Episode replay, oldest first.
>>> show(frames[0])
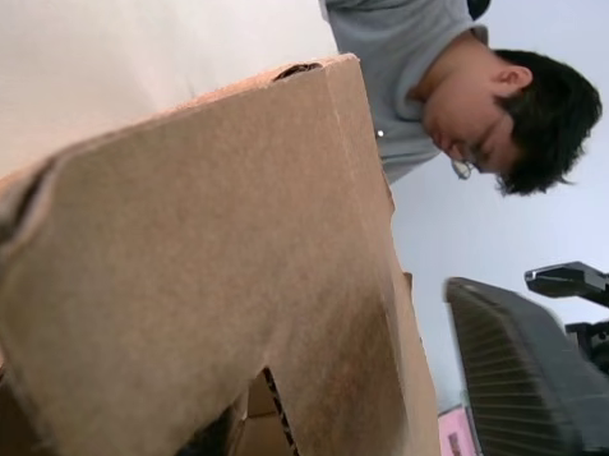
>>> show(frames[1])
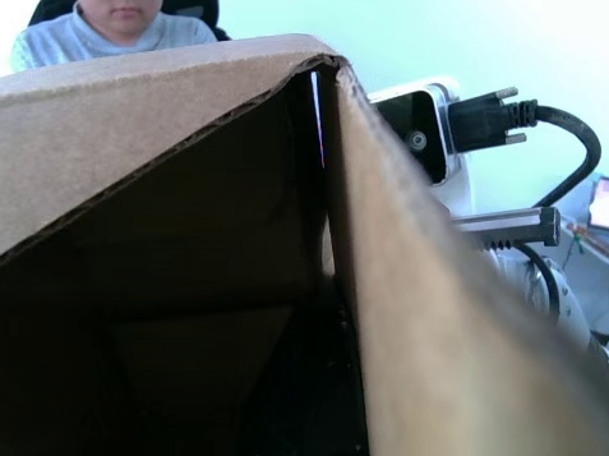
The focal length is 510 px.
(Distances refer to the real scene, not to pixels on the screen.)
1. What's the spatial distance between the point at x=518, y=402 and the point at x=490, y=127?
roughly 154 mm
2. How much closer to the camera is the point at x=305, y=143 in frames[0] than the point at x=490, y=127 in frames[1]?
115 mm
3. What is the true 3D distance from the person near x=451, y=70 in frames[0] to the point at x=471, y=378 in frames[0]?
roughly 898 mm
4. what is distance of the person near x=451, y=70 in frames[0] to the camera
roughly 890 mm
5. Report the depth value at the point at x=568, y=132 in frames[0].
roughly 848 mm
